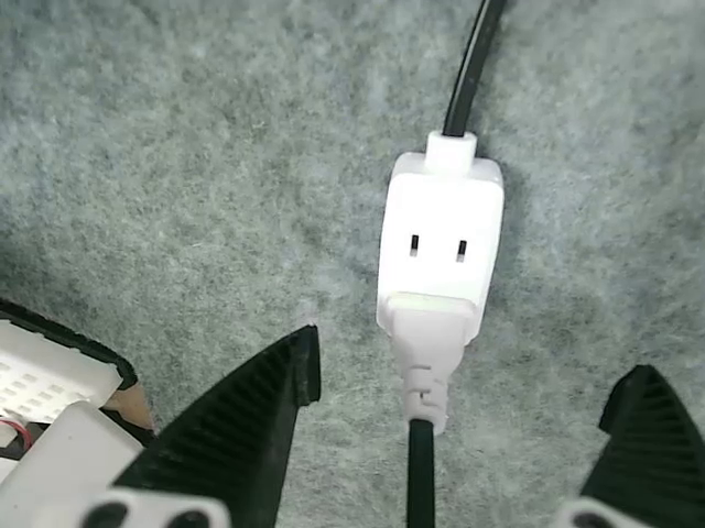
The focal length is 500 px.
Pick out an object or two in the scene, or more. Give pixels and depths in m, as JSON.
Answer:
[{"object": "white two-slot outlet block", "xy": [440, 235], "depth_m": 0.125}, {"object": "white plug", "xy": [426, 342], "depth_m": 0.136}]

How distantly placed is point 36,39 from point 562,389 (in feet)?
0.632

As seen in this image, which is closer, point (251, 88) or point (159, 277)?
point (251, 88)

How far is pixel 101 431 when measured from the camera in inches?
7.61

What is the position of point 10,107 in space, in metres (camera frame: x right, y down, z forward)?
(-0.105, -0.047, 0.148)

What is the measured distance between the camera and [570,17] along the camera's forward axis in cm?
11.1

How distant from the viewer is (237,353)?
187 millimetres

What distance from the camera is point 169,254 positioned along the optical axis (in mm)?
168

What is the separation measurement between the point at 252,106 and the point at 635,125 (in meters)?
0.097

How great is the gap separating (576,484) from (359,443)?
8.7cm

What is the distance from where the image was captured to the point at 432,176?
0.122m

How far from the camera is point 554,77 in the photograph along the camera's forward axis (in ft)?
0.389

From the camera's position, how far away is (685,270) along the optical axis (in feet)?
0.457

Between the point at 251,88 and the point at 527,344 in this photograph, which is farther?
the point at 527,344

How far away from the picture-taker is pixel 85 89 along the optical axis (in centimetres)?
14.0

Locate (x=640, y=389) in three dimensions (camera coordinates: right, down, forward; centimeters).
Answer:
(5.6, 2.5, 10.1)

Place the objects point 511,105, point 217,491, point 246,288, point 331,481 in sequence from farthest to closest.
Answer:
point 331,481 > point 246,288 > point 511,105 > point 217,491

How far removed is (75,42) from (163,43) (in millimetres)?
26
